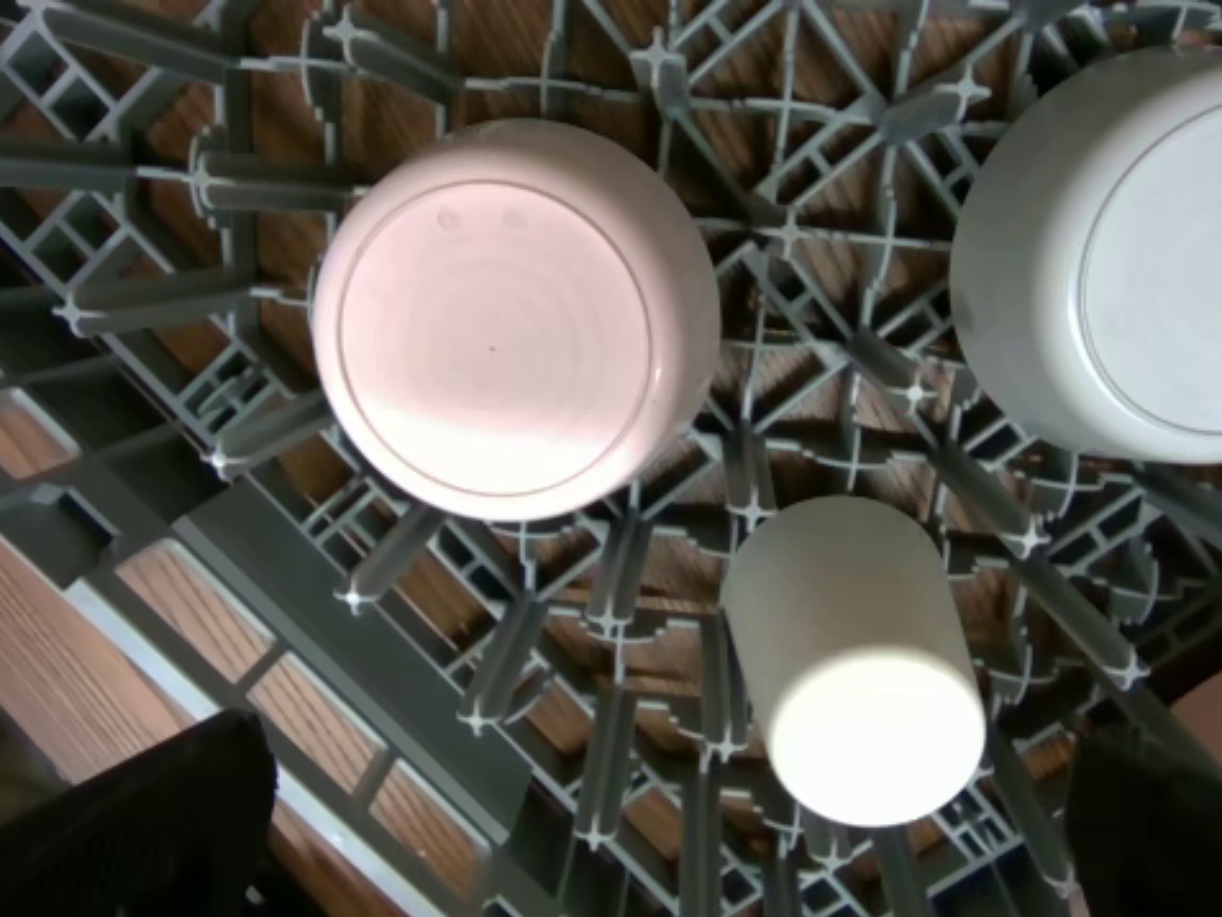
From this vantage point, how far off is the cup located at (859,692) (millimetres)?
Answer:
211 mm
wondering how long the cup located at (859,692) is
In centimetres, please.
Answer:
10.1 cm
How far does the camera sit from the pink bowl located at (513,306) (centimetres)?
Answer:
20.6 cm
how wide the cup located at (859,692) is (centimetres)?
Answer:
6.0 cm
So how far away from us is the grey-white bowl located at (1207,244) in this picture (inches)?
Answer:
7.8 in
